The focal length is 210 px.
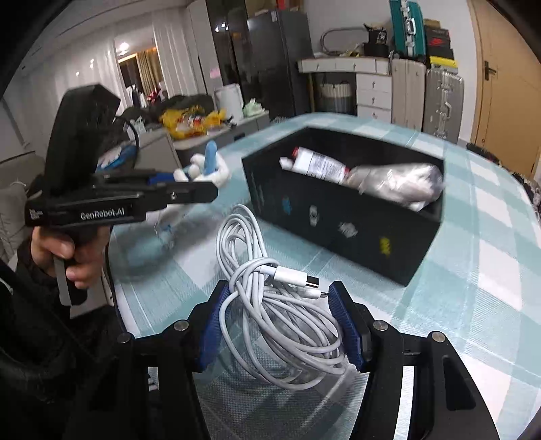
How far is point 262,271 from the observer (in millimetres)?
105

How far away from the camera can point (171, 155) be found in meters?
0.70

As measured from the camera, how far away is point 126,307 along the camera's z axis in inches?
6.37

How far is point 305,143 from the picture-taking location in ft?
0.79

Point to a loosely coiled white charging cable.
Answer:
(271, 305)

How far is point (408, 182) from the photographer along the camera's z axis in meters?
0.12

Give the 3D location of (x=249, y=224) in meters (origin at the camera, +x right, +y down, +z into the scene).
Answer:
(-0.020, -0.006, 0.135)

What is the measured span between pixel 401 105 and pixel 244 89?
2.03 m

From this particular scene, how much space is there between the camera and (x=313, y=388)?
0.348 ft

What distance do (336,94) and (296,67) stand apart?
587 mm

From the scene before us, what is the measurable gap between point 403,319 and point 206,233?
21.3 centimetres

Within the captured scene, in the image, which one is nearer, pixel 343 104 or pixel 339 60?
pixel 339 60

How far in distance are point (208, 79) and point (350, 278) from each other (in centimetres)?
359.3

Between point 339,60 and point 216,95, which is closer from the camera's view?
point 216,95

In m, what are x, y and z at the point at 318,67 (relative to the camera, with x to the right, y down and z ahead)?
(0.379, -1.636, 1.530)

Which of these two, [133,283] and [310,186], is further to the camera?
[133,283]

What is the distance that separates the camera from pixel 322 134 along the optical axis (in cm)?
23.7

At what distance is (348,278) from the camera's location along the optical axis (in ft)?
0.54
